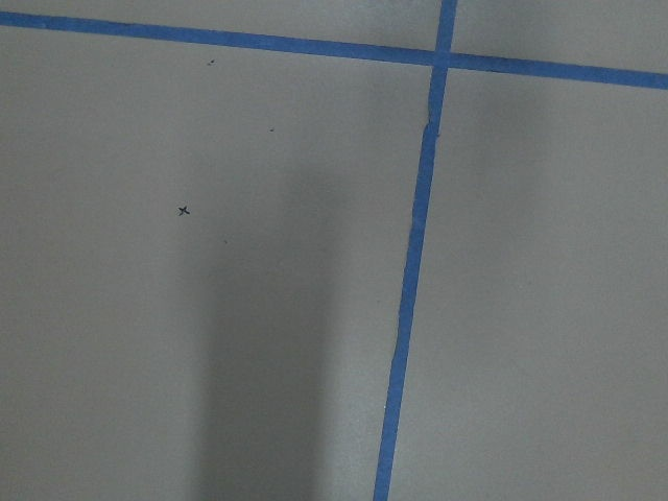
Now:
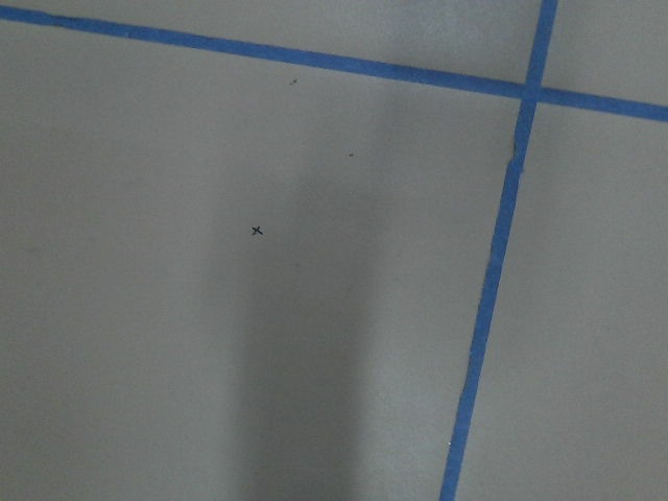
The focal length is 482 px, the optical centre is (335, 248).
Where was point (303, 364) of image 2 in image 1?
[240, 340]
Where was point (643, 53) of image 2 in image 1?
[545, 14]
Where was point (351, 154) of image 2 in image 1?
[272, 130]
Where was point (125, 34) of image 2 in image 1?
[43, 25]
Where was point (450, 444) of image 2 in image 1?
[387, 406]
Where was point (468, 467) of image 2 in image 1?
[405, 427]
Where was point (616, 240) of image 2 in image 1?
[531, 197]
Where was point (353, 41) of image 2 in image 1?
[266, 18]
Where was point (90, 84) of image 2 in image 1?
[11, 76]
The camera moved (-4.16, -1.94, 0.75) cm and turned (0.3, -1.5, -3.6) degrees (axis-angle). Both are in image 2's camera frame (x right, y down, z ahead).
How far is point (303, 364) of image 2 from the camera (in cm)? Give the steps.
Same point in image 1: (240, 340)
Lens distortion: small
Corrected for the turn = (240, 340) rotated by (-0.3, 1.5, 3.6) degrees = (247, 336)
Disparity in x = 247 - 303 = -56 px
Pixels from centre = 247 - 335 = -88 px
Depth = (focal length * move right - pixels from centre * move ahead) / disparity = (482 * (-4.16) - (-88) * 0.75) / (-56) = (-2005.12 - (-66)) / (-56) = -1939.12 / (-56) = 34.6 cm
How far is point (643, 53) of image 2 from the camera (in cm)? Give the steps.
Same point in image 1: (545, 14)
Lens distortion: small
Corrected for the turn = (545, 14) rotated by (-0.3, 1.5, 3.6) degrees = (574, 28)
Disparity in x = 574 - 643 = -69 px
Pixels from centre = 574 - 335 = 239 px
Depth = (focal length * move right - pixels from centre * move ahead) / disparity = (482 * (-4.16) - 239 * 0.75) / (-69) = (-2005.12 - 179.25) / (-69) = -2184.37 / (-69) = 31.7 cm
